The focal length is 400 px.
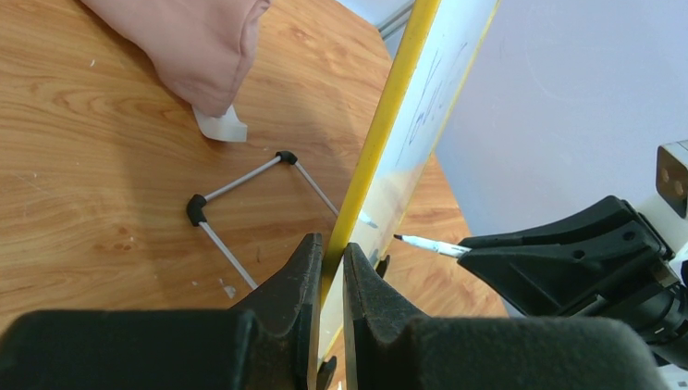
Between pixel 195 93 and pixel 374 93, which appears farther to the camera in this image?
pixel 374 93

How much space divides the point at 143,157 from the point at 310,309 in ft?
0.825

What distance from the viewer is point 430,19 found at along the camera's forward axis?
0.341 ft

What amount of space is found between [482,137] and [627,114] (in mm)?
254

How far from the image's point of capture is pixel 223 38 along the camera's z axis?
12.15 inches

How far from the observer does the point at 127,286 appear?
23.7 centimetres

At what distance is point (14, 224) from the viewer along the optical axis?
0.672ft

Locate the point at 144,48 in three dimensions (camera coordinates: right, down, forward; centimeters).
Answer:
(-15.4, -11.3, 30.2)

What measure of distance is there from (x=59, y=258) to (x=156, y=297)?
0.194 ft

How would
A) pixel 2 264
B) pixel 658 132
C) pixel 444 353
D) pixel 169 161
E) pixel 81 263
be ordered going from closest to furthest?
pixel 444 353
pixel 2 264
pixel 81 263
pixel 169 161
pixel 658 132

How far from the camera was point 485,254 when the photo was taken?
0.981 ft

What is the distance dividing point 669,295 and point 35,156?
0.425 meters

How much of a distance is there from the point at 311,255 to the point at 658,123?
81.9 centimetres

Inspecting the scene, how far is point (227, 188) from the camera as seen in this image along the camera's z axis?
1.095 feet

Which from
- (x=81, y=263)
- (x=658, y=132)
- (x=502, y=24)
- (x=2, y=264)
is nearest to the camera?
(x=2, y=264)

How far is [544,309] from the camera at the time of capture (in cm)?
30.3

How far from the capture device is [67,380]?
3.0 centimetres

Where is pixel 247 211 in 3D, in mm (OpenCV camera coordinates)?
(-84, 14, 343)

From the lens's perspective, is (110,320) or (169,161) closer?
(110,320)

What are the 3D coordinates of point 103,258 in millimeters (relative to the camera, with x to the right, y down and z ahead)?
(-144, 38, 233)

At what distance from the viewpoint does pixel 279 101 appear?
0.460 m

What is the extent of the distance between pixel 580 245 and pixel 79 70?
37.4 cm

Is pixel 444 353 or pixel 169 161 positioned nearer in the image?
pixel 444 353
